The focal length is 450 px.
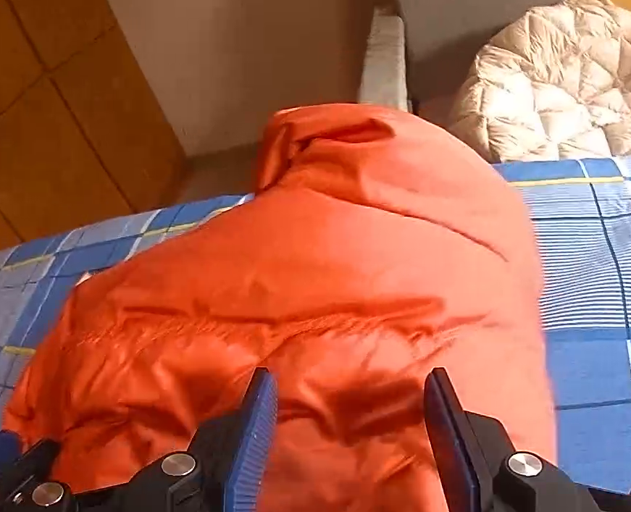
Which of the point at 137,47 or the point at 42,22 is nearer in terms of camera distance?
the point at 42,22

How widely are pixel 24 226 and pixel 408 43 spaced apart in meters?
1.006

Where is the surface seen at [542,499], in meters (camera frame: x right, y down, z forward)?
(0.037, 0.040, 0.059)

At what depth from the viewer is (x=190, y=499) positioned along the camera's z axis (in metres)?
0.068

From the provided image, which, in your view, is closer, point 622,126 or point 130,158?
point 622,126

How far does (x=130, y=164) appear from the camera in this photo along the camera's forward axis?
134.5 centimetres

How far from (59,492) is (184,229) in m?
0.402

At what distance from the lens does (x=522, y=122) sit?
55.7cm

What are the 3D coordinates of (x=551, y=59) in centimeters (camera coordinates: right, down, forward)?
(37.3, -32.2, 59.6)

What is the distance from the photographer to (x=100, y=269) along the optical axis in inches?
18.38

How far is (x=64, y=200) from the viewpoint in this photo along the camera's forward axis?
108.9cm

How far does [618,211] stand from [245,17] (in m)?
1.221

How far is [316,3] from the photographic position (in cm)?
111.9

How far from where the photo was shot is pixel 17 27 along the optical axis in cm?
89.1

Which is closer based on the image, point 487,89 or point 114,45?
point 487,89

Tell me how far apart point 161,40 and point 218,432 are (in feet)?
4.964

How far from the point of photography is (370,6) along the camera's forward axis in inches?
42.91

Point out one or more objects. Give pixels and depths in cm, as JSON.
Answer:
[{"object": "cream quilted jacket", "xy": [582, 92], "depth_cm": 59.6}]
